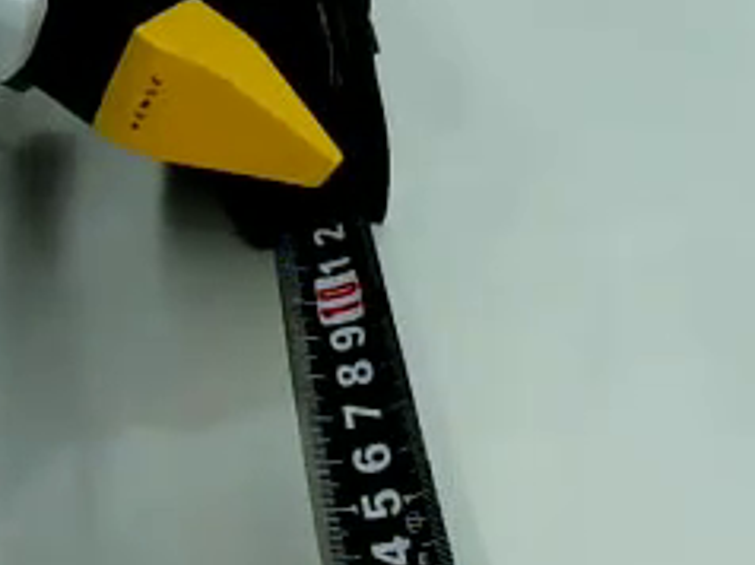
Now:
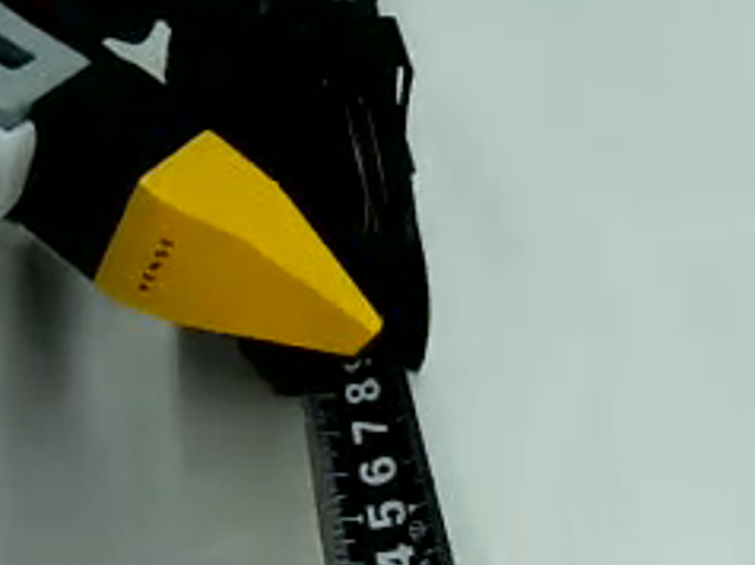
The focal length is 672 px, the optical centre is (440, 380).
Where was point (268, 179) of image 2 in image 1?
[245, 35]
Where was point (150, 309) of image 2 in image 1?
[140, 148]
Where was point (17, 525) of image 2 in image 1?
[12, 390]
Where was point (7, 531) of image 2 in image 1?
[2, 397]
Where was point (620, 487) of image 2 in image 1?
[577, 331]
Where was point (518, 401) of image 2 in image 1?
[482, 256]
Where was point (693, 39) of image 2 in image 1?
out of view
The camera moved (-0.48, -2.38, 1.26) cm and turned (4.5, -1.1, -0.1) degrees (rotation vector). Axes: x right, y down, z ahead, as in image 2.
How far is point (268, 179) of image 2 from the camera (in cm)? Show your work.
Same point in image 1: (245, 35)
Lens distortion: too large to triangulate
Estimated depth: about 11.7 cm
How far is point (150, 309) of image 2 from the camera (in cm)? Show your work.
Same point in image 1: (140, 148)
Lens distortion: too large to triangulate
Estimated depth: about 11.5 cm
